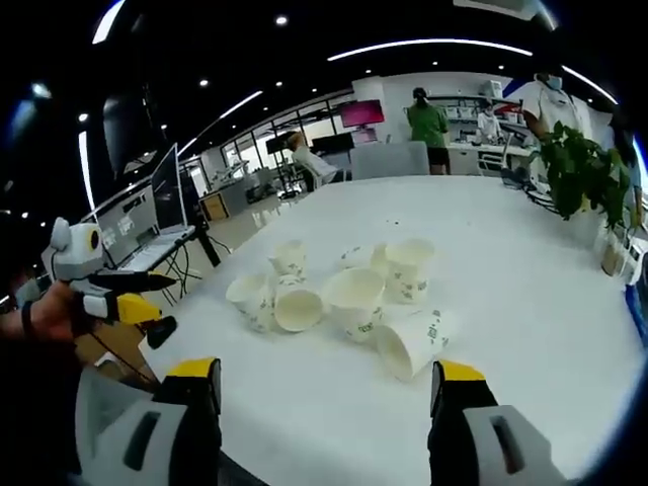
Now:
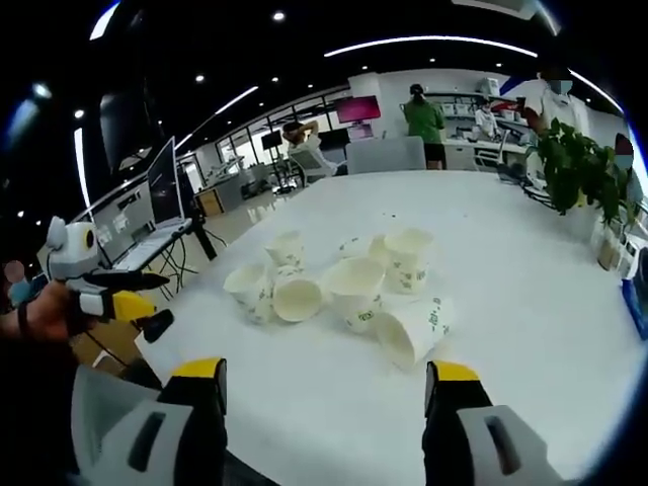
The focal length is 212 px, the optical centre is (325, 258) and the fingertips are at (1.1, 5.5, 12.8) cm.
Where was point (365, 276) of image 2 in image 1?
[366, 287]
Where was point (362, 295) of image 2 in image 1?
[362, 308]
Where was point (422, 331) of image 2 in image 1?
[421, 344]
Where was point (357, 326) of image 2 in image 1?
[358, 336]
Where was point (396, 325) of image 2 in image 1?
[395, 338]
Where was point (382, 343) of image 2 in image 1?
[381, 354]
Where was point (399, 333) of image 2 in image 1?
[398, 346]
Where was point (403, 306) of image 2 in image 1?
[403, 318]
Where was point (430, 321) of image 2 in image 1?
[429, 334]
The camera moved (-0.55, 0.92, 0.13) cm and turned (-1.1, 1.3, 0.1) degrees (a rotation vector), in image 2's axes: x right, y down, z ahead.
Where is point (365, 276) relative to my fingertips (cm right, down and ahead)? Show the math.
In image 1: (366, 287)
Lens distortion: small
Corrected for the turn = (366, 287) rotated by (1.1, -1.3, -0.1) degrees = (361, 283)
Parallax in y = 283 - 276 = 7 px, too small to triangulate
Estimated depth ~ 25.7 cm
Right of the camera = (x - centre x) * depth / focal length = (365 - 325) * 25.7 / 212 = 4.8 cm
Down from the camera = (y - centre y) * depth / focal length = (276 - 258) * 25.7 / 212 = 2.2 cm
Offset = (right, down, depth) - fingertips = (4.8, 2.2, 25.7) - (1.1, 5.5, 12.8) = (3.7, -3.3, 12.9) cm
Between the fingers? no
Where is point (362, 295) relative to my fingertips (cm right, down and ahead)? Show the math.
In image 1: (362, 308)
Lens distortion: small
Corrected for the turn = (362, 308) rotated by (1.1, -1.3, -0.1) degrees = (357, 303)
Parallax in y = 303 - 295 = 8 px, too small to triangulate
Estimated depth ~ 22.8 cm
Right of the camera = (x - centre x) * depth / focal length = (362 - 325) * 22.8 / 212 = 4.0 cm
Down from the camera = (y - centre y) * depth / focal length = (295 - 258) * 22.8 / 212 = 4.0 cm
Offset = (right, down, depth) - fingertips = (4.0, 4.0, 22.8) - (1.1, 5.5, 12.8) = (2.9, -1.5, 10.0) cm
Between the fingers? no
